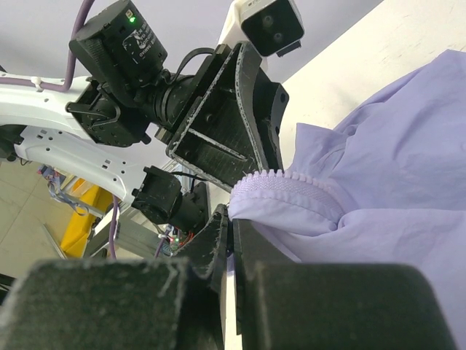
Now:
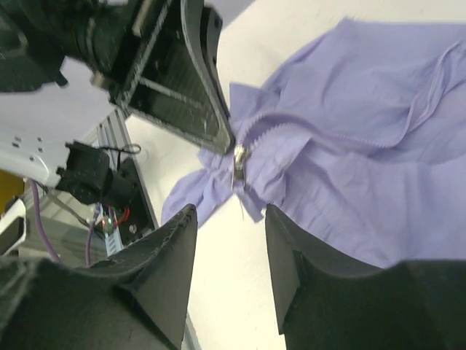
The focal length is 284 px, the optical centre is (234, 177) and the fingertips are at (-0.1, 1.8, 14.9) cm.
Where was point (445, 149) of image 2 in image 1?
out of view
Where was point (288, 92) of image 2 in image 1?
[356, 139]
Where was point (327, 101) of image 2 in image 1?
[402, 155]
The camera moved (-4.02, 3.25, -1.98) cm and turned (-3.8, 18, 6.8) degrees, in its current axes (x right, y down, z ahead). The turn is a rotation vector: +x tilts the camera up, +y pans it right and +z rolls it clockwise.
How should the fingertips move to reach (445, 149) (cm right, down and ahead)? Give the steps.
Match in image 1: out of view, so can't triangulate
Depth by eye ≈ 29.2 cm
Right of the camera ≈ 22.0 cm
Down from the camera ≈ -2.9 cm
From the fingertips = (right, down, depth) − fingertips = (22.0, -2.9, 29.2) − (-0.1, 1.8, 14.9) = (22.1, -4.7, 14.3) cm
Between the fingers? no
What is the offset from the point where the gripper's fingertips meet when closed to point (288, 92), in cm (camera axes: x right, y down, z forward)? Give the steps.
Match in image 1: (356, 139)
Lens distortion: small
Without the rotation = (356, 139) rotated by (3.8, -18, -6.8) degrees = (255, 115)
Shift in x = 255 − 288 = -33 px
Pixels from centre = 255 − 234 = 21 px
Depth = (focal length × move right − pixels from centre × move ahead) / shift = (284 × (-4.02) − 21 × (-1.98)) / (-33) = (-1141.68 − (-41.58)) / (-33) = -1100.1 / (-33) = 33.3 cm
Right of the camera = (x − centre x) × depth / focal length = (288 − 234) × 33.3 / 284 = 6.3 cm
Down from the camera = (y − centre y) × depth / focal length = (92 − 177) × 33.3 / 284 = -10.0 cm
From the fingertips = (right, down, depth) − fingertips = (6.3, -10.0, 33.3) − (-0.1, 1.8, 14.9) = (6.4, -11.8, 18.4) cm
Between the fingers? no
